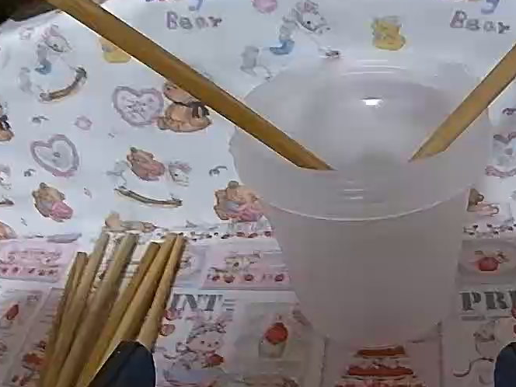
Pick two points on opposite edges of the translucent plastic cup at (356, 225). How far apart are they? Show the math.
Real size: about 13.1 cm
Edge pixels: (351, 344), (364, 61)
Size in pixels = sqrt((364 - 351)^2 + (344 - 61)^2) = 283 px
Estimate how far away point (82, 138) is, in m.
0.248
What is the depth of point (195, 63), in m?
0.218
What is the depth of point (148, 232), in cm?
29.2
